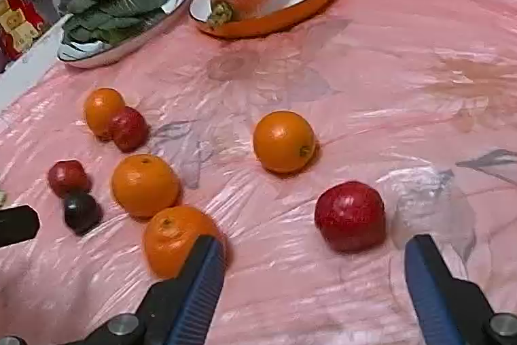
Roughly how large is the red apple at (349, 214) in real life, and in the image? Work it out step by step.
Actual size ≈ 3.4 cm
Endpoints: (339, 184), (361, 250)
Size in the image = √((361 - 339)² + (250 - 184)²) = 70 px
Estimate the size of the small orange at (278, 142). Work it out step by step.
Actual size ≈ 3.8 cm
Endpoints: (253, 142), (316, 142)
Size in the image = 316 - 253 = 63 px
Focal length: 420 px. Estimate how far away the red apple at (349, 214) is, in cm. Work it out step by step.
Distance from the camera = focal length × actual size / size in the image = 420 × 3.4 / 70 = 20.4 cm
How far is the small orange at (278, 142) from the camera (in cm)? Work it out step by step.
Distance from the camera = focal length × actual size / size in the image = 420 × 3.8 / 63 = 25.3 cm
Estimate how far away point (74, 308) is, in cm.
20.5
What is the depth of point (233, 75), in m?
0.341
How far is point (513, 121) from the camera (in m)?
0.242
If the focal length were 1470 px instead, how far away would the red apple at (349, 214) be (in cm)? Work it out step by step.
Distance from the camera = focal length × actual size / size in the image = 1470 × 3.4 / 70 = 71.4 cm
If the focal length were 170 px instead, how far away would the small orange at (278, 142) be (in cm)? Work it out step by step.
Distance from the camera = focal length × actual size / size in the image = 170 × 3.8 / 63 = 10.3 cm
